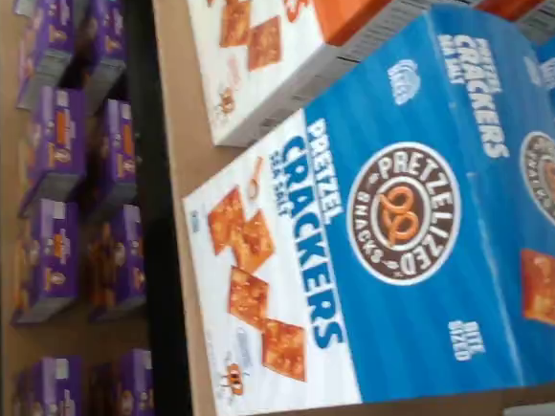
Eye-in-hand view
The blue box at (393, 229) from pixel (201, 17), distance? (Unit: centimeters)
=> 26.7
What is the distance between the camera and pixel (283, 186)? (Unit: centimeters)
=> 29.1
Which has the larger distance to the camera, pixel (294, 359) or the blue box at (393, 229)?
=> pixel (294, 359)
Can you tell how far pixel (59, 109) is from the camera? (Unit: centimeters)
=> 85.2
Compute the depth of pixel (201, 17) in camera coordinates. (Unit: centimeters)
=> 42.9
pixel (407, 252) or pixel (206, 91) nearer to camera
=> pixel (407, 252)
